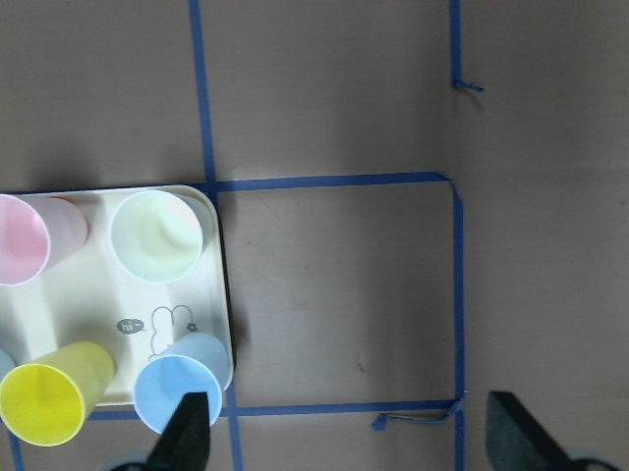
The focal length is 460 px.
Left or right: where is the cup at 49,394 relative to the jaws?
The answer is left.
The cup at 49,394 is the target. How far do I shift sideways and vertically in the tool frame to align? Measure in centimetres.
The gripper should go 27.2 cm left and 12.5 cm down.
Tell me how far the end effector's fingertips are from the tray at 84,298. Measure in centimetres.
Looks like 39.3 cm.
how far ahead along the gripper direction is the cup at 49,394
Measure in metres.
Looks like 0.263 m.
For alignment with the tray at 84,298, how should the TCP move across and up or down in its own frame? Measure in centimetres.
Go 25.2 cm left and 3.9 cm down.
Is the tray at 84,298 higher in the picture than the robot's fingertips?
Yes.
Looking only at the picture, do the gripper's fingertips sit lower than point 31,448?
No.
